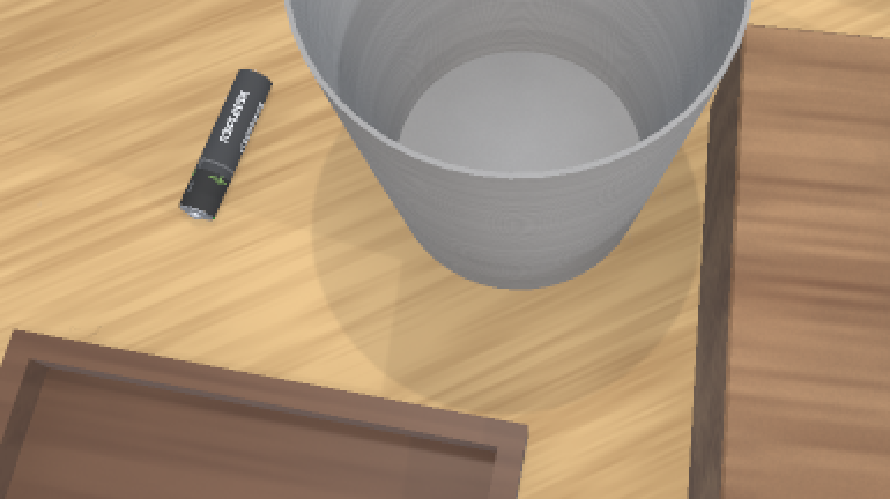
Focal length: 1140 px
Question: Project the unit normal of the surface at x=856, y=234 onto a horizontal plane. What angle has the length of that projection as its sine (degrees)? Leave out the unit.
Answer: 0

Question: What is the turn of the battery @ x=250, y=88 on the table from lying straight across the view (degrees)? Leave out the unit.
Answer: 71

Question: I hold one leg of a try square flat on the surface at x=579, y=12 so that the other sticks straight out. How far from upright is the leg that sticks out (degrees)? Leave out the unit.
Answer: 85

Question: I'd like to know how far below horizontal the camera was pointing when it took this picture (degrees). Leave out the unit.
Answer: 73

